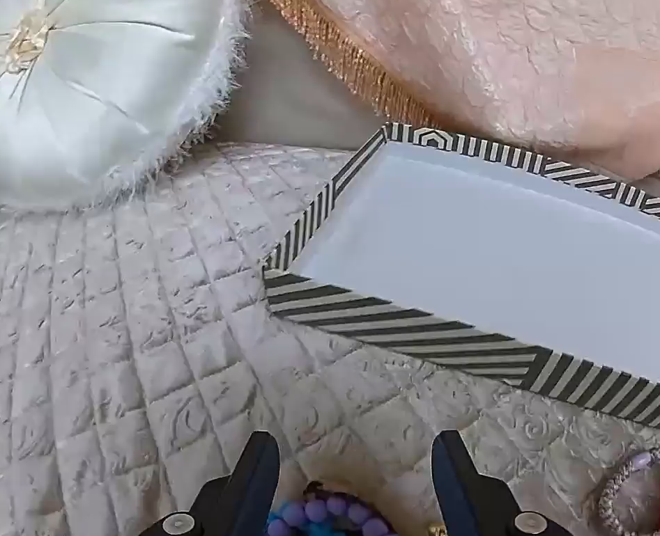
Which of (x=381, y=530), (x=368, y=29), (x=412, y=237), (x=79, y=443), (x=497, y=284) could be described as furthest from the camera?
(x=368, y=29)

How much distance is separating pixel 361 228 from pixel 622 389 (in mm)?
205

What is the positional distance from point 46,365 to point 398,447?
0.223 m

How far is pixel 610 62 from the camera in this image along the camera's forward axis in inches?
11.71

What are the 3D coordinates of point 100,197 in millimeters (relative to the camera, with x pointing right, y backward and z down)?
(-213, -357, -72)

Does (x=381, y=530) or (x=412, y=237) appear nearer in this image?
(x=381, y=530)

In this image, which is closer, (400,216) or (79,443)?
(79,443)

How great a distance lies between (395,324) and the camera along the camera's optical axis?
21.0 centimetres

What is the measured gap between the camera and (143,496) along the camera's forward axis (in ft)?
0.548

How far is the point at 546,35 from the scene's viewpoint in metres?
0.320

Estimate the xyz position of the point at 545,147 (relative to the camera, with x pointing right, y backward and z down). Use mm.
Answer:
(187, -337, -113)

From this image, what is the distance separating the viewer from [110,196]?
36.2cm

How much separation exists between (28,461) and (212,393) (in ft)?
0.386

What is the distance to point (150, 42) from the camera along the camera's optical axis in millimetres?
309

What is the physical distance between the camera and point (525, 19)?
32.3 centimetres

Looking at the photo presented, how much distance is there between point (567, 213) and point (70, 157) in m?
0.439

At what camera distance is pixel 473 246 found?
0.964ft

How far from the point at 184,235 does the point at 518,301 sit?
9.79 inches

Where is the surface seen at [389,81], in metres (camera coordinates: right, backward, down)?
(0.055, -0.394, -0.186)

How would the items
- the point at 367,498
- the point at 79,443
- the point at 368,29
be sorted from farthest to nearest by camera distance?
the point at 368,29, the point at 79,443, the point at 367,498

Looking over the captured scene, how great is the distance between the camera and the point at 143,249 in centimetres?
31.5

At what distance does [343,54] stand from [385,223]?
0.201 m

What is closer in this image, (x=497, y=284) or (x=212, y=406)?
(x=212, y=406)
